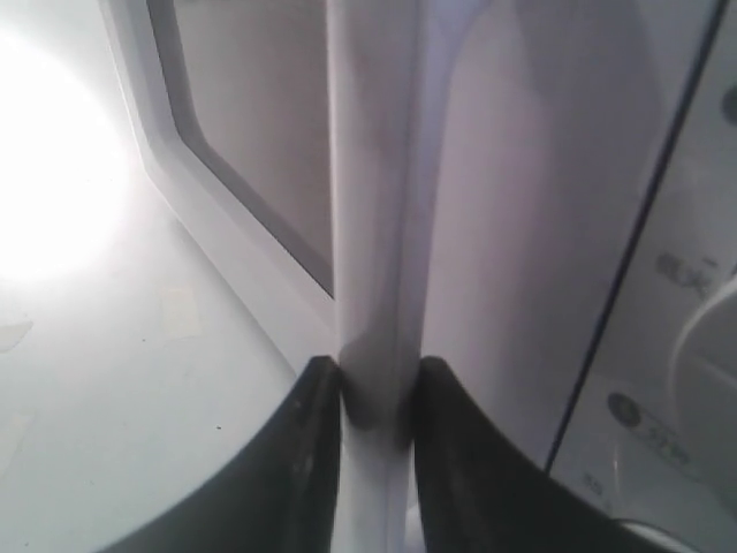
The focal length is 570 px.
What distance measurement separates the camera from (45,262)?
1.031 feet

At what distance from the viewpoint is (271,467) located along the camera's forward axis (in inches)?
3.00

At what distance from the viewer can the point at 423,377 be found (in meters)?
0.107

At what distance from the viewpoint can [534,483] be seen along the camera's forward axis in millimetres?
75

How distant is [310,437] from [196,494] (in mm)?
19

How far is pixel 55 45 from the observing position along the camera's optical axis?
16.03 inches

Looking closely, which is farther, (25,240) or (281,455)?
(25,240)

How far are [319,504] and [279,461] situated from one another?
0.044 ft

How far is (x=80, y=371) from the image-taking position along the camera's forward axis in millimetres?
260

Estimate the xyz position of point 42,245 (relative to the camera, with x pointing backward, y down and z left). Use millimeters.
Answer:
(-323, -4, 183)

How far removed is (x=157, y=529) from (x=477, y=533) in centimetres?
3.5

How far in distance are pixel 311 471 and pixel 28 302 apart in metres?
0.270

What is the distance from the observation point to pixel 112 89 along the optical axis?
0.399 meters

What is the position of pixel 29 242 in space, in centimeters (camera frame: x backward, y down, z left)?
(-32.5, -0.6, 19.2)

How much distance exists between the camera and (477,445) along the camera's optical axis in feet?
0.273

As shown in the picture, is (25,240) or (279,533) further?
(25,240)
